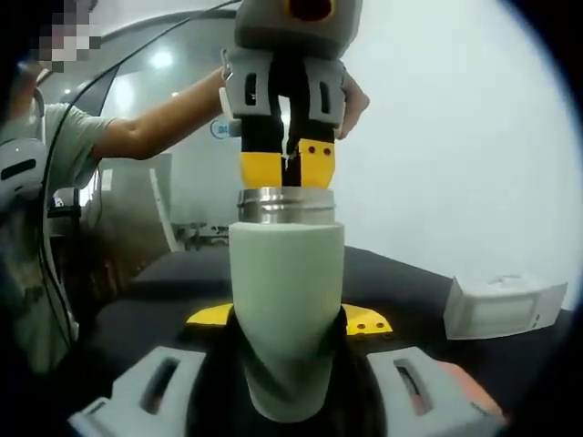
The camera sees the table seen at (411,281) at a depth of 34 cm.
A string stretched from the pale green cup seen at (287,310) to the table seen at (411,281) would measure 39 cm.
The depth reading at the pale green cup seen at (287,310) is 7 cm.
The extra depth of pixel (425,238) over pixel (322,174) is 32 cm.
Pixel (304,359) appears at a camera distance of 8 cm.
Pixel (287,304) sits 7 cm from the camera.
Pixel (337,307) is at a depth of 9 cm.
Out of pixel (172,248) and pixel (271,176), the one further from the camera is pixel (172,248).
